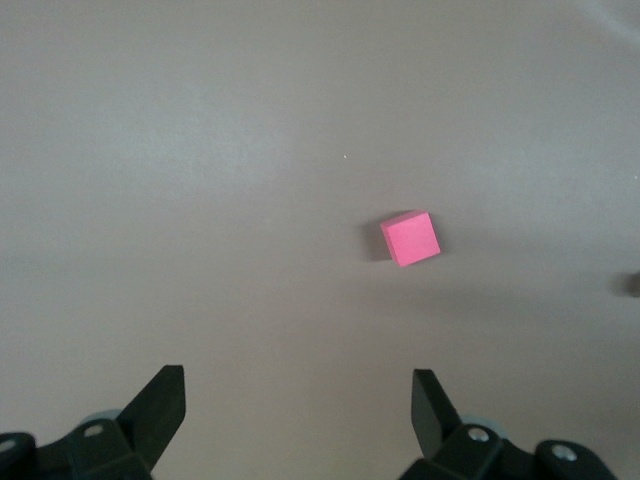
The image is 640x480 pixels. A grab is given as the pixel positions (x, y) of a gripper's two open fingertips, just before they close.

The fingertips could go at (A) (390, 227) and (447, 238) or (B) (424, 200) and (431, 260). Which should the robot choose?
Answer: B

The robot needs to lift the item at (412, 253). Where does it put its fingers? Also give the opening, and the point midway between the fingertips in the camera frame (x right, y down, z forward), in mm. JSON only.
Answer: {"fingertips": [[382, 246], [435, 227]], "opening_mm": 81, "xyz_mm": [123, -10, 559]}

